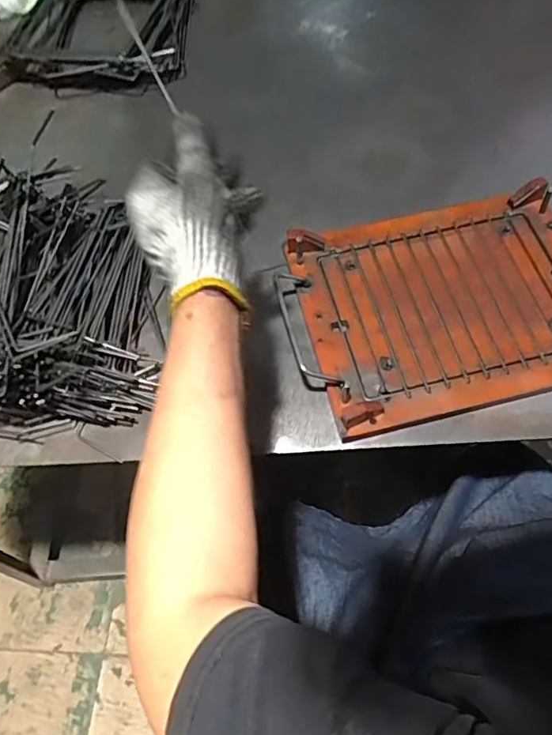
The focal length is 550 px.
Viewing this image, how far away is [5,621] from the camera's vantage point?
1.12 metres

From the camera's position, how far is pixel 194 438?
0.31 m

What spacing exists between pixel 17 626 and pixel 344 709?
1.18 meters

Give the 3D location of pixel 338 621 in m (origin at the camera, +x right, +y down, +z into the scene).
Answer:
(0.059, 0.238, 0.490)

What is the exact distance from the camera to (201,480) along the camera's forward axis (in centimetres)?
29.9

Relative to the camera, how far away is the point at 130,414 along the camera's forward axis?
0.54 m

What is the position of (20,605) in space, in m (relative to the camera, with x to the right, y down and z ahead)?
(-0.533, 0.500, 1.134)

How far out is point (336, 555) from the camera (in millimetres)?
606

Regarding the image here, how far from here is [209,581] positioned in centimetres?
26.1

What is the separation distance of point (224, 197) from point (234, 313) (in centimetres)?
7.6

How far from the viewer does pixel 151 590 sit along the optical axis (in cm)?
25.0

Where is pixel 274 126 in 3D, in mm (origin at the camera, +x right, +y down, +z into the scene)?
(-1, -376, 905)

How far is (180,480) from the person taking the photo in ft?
0.97

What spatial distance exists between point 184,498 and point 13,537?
1.13 m

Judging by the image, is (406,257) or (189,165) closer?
(189,165)

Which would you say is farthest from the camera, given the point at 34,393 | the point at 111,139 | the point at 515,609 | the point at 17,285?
the point at 111,139

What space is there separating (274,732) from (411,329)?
44.1 centimetres

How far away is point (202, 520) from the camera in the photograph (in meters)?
0.28

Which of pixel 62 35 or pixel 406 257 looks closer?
pixel 406 257

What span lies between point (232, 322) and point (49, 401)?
255 mm

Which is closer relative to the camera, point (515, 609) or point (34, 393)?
point (515, 609)

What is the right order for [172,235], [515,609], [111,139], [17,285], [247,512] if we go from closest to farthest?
[515,609] < [247,512] < [172,235] < [17,285] < [111,139]

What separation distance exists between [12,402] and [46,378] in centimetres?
3.8
